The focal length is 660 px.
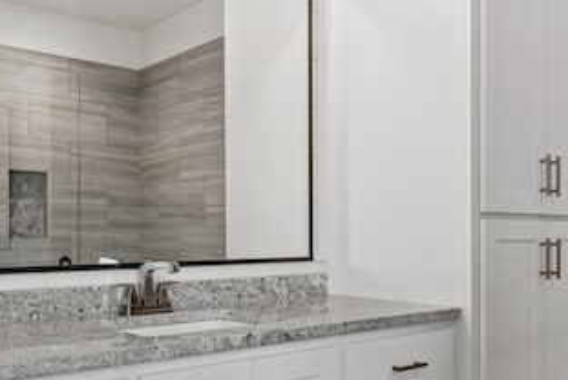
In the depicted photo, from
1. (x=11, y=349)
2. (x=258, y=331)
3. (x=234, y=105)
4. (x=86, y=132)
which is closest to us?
(x=11, y=349)

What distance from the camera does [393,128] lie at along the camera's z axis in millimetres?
2198

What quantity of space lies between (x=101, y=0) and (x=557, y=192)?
1554 millimetres

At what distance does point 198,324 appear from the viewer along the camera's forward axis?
1.83m

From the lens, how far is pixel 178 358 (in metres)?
1.35

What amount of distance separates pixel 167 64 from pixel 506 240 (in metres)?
1.16

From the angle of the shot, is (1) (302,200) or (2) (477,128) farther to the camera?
(1) (302,200)

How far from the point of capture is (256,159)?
7.43ft

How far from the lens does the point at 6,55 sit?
1.71 metres

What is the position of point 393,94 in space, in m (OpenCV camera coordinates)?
(0.34, -0.30, 2.21)

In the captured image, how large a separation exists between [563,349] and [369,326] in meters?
0.90

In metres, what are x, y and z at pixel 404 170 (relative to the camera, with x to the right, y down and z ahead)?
(0.37, -0.06, 2.15)

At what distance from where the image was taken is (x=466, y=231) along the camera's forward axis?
1961mm

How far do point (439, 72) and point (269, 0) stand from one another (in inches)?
25.4

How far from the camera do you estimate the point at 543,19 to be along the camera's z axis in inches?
89.0

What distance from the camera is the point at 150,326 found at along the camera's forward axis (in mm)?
1722

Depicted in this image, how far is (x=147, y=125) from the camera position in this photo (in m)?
1.99

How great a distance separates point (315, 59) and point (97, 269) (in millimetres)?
1127

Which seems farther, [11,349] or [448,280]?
[448,280]

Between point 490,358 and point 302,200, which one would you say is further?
point 302,200

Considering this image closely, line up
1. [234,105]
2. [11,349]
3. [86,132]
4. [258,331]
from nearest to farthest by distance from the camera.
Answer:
1. [11,349]
2. [258,331]
3. [86,132]
4. [234,105]

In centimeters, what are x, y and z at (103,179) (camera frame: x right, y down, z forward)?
(-52, -3, 187)

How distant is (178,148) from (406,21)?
820mm
